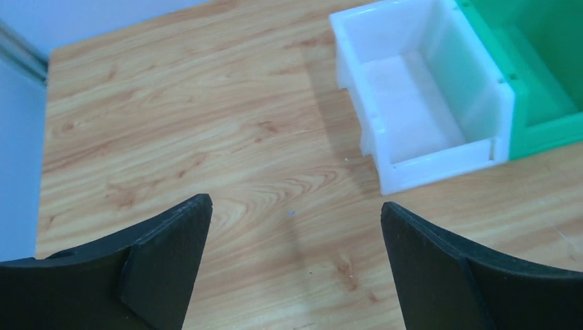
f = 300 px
Prompt: Please identify which of the green plastic bin near (529, 30) and the white bin near (419, 75) is closest to the gripper fingertips.
A) the green plastic bin
B) the white bin
Response: B)

